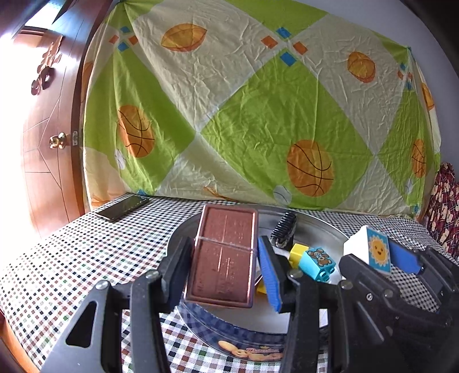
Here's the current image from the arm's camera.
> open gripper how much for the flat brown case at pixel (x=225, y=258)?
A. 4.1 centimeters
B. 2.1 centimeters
A
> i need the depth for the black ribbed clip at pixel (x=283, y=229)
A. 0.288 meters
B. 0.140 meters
A
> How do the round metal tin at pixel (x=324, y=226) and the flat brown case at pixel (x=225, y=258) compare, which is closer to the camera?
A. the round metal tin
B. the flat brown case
B
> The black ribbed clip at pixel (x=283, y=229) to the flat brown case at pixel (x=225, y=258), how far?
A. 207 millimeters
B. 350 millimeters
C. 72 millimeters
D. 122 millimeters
A
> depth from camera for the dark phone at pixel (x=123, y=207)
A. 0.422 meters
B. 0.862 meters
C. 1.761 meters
A
